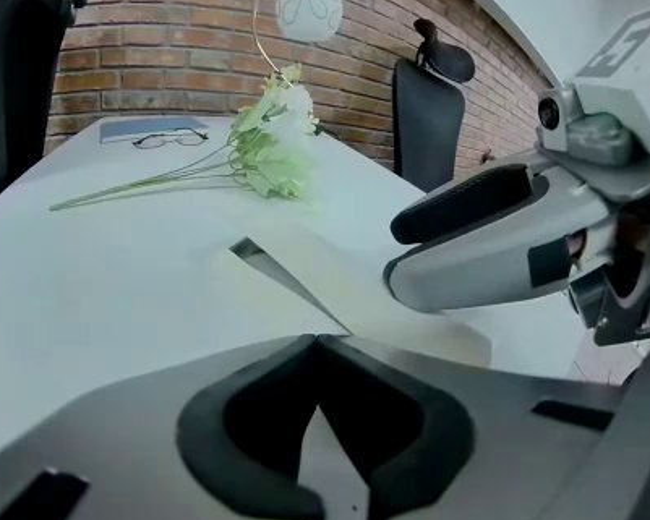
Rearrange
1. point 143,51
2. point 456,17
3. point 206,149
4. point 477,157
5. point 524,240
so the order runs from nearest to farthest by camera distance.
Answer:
point 524,240
point 206,149
point 143,51
point 456,17
point 477,157

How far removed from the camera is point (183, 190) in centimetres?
24.1

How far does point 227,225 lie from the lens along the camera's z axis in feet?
0.689

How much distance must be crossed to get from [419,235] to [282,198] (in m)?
0.163

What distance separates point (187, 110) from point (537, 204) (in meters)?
0.783

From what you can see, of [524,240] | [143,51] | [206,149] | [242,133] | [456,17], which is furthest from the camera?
[456,17]

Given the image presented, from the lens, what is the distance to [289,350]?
0.096 metres

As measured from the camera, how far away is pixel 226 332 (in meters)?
0.134

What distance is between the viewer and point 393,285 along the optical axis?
11.2 centimetres

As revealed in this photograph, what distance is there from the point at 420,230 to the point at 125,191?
0.962ft

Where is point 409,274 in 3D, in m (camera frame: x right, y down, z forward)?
(0.036, 0.007, 0.103)

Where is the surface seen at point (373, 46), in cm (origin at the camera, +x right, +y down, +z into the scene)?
(17.6, -72.9, 64.1)

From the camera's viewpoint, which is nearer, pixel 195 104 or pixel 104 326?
pixel 104 326

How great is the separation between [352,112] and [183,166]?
70.9cm

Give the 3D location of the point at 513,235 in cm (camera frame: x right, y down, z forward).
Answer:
(7.1, -0.7, 8.0)

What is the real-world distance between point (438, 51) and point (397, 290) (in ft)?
2.871

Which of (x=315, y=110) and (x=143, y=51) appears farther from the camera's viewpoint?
(x=315, y=110)

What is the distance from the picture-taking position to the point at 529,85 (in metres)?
1.122

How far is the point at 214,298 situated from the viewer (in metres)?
0.150

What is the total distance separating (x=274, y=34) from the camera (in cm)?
51.3

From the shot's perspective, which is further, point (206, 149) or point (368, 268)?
point (206, 149)

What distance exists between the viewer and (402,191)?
1.204 feet

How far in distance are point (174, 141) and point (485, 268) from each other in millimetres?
470
